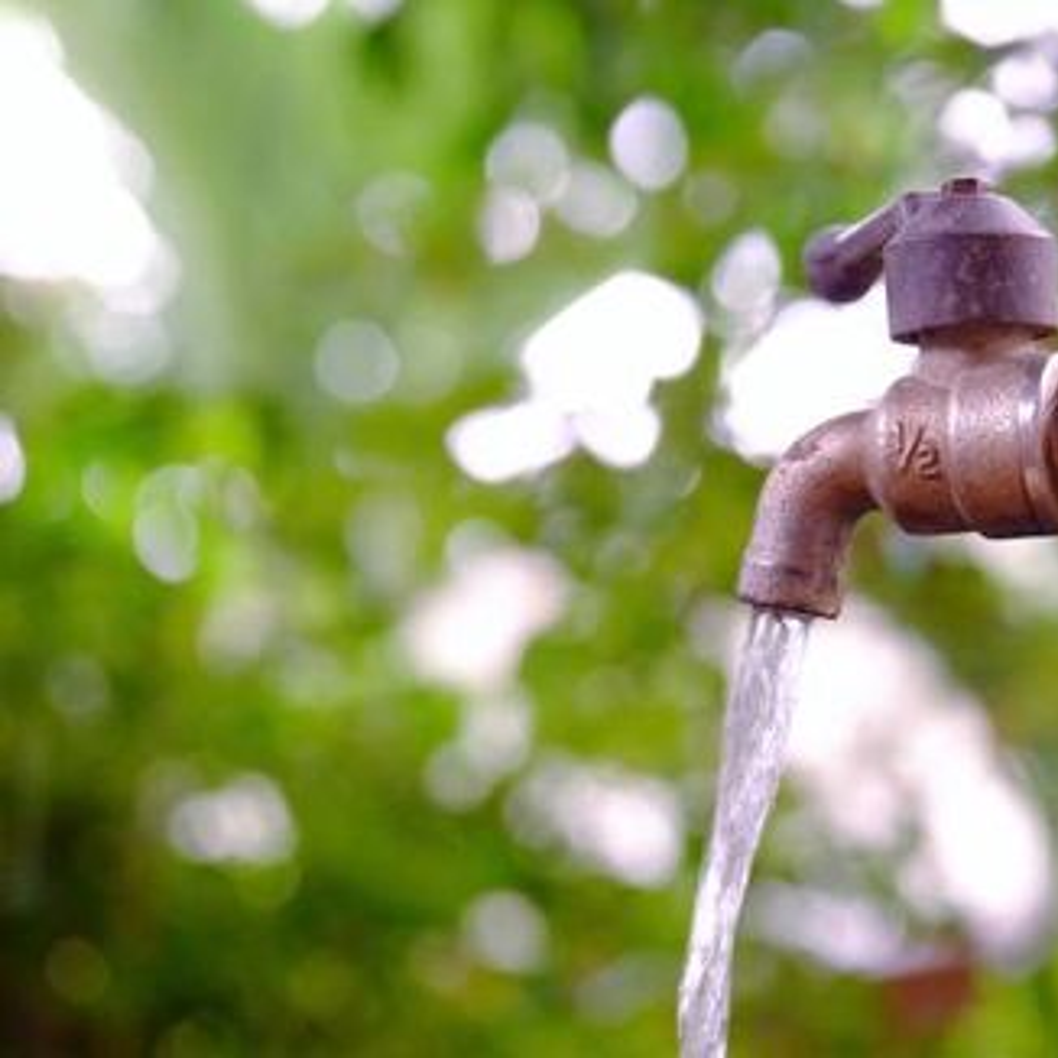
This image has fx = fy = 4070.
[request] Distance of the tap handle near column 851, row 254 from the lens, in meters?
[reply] 0.625 m.
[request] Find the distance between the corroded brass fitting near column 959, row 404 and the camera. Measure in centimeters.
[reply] 60.0 cm.
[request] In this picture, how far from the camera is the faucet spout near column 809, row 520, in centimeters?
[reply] 62.5 cm.
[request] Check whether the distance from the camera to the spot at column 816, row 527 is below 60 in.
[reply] Yep.
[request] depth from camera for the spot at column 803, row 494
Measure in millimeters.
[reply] 626 mm.
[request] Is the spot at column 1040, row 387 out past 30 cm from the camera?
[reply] Yep.
